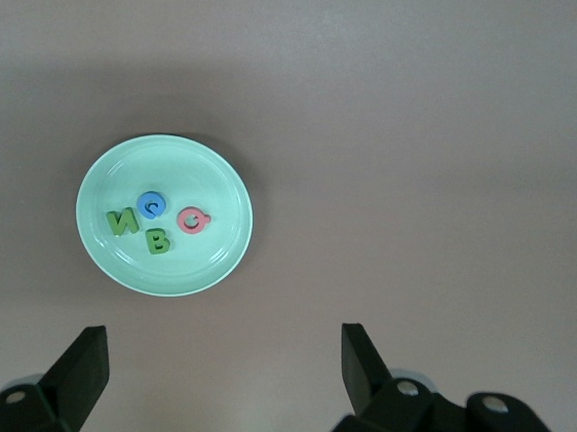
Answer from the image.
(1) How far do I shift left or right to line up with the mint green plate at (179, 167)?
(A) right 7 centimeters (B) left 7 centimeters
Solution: B
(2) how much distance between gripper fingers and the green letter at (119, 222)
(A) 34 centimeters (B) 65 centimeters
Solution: A
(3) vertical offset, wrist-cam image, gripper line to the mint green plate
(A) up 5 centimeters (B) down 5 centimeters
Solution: A
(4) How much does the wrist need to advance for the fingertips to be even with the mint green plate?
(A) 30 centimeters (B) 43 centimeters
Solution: A
